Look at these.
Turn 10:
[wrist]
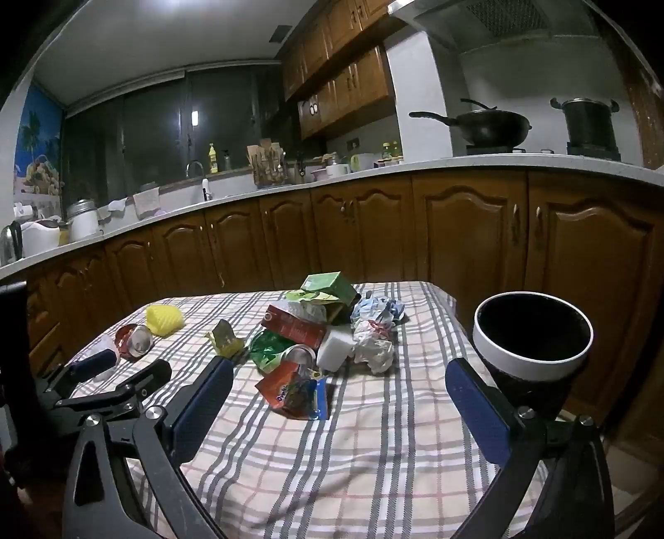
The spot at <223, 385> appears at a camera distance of 9.8 cm.
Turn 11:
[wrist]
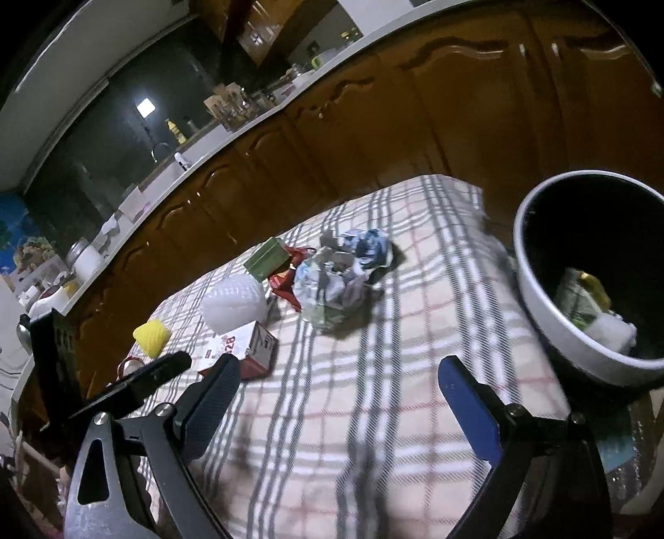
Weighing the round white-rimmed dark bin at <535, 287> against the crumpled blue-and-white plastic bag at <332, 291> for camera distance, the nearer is the round white-rimmed dark bin.
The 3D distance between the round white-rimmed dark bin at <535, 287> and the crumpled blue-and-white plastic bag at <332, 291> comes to 14.5 cm.
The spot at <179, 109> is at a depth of 133.9 cm.
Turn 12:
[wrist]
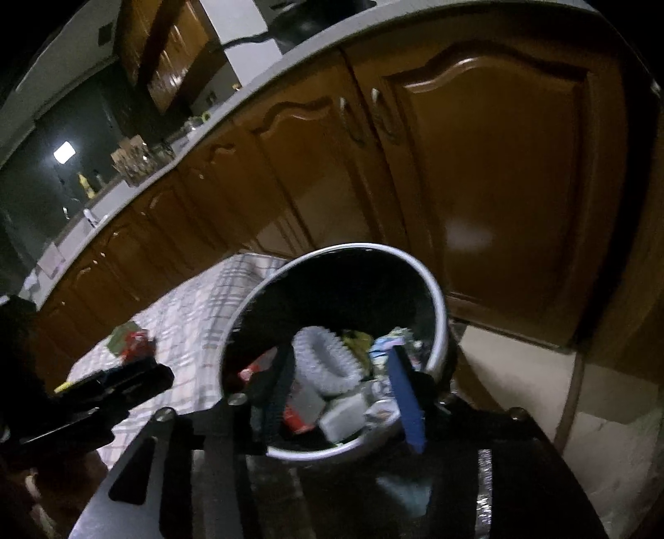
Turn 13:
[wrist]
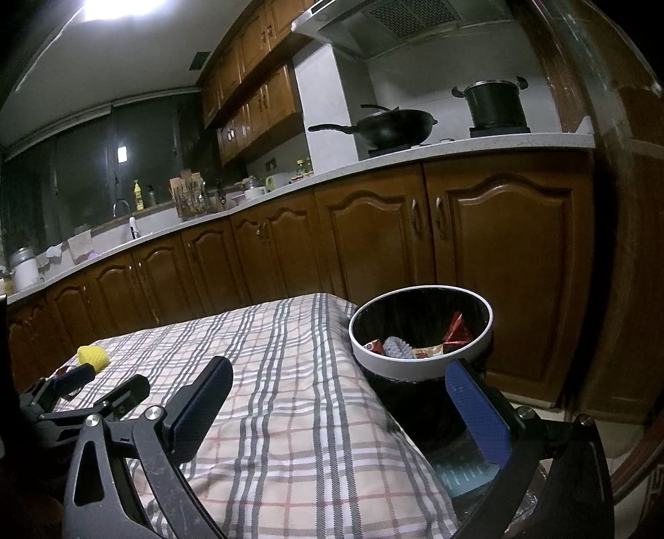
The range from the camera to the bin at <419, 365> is 25.1 cm.
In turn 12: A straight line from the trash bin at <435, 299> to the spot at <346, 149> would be 44.4 cm long.
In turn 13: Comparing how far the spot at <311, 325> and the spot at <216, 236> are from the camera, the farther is the spot at <216, 236>.
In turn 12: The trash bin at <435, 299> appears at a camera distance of 16.6 cm.
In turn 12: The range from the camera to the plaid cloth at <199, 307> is 33.0 cm.
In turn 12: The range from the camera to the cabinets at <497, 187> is 34.7 cm.
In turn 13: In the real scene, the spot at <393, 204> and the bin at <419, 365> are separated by 56.8 cm, point to point.
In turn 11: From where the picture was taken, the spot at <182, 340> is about 38.5 cm away.
